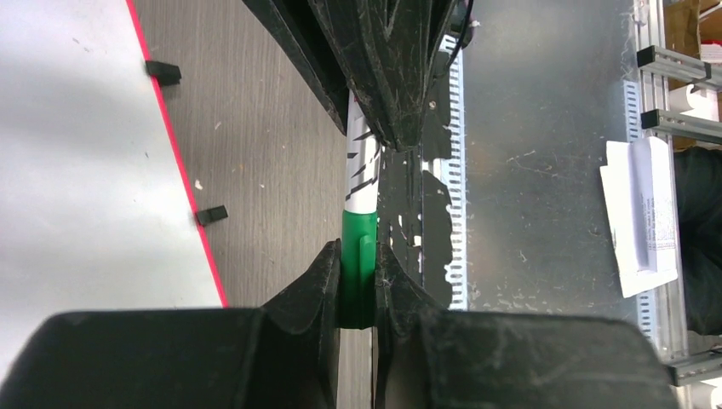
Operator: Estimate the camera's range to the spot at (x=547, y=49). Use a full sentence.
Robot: The depth of the spot at (x=547, y=49) is 0.570 m.
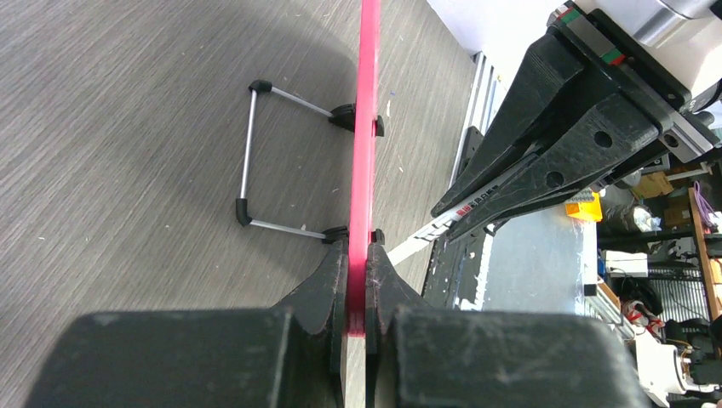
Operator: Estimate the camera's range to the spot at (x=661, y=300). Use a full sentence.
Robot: The depth of the spot at (x=661, y=300) is 3.417 m.
